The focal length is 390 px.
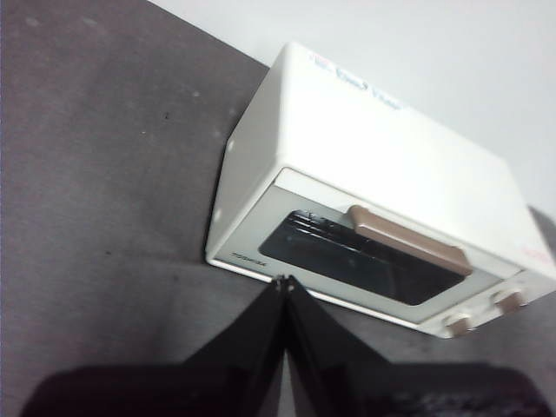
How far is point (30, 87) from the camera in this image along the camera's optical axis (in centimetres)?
48.0

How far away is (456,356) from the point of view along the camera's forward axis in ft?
1.895

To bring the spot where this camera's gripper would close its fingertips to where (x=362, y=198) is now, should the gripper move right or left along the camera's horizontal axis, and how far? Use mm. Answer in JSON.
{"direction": "right", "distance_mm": 66}

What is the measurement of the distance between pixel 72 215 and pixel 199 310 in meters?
0.166

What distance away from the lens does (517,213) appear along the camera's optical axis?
18.76 inches

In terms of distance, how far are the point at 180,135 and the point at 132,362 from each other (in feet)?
1.038

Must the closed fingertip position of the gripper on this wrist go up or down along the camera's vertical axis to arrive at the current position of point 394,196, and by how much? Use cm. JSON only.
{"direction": "up", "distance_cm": 4.1}

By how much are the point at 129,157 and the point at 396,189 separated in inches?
12.82

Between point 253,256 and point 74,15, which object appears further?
point 74,15

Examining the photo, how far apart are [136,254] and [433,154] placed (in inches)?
13.86

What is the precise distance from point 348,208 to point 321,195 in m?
0.030

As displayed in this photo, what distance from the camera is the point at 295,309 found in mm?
103

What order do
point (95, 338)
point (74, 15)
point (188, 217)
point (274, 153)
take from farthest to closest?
point (74, 15)
point (188, 217)
point (95, 338)
point (274, 153)

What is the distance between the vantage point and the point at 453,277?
43.7 centimetres

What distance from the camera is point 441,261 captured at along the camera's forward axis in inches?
14.61

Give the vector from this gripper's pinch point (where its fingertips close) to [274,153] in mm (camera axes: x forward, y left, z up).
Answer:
(204, 10, 76)

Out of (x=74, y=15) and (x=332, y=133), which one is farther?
(x=74, y=15)

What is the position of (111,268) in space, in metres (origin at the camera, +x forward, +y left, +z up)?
(0.402, 0.176, -0.061)

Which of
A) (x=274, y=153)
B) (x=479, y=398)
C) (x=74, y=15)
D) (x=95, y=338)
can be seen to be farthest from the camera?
(x=74, y=15)

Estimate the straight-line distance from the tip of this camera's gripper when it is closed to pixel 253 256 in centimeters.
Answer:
30.5

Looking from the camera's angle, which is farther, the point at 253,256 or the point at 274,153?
the point at 253,256

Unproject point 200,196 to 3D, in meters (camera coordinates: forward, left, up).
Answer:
(0.514, 0.110, 0.016)

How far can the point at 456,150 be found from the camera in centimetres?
49.8

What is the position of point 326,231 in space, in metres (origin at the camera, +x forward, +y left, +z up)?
(0.384, -0.041, -0.022)

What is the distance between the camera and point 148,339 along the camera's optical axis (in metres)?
0.380

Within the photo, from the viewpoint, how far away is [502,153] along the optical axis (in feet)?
3.048

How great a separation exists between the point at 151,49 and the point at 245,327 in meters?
0.650
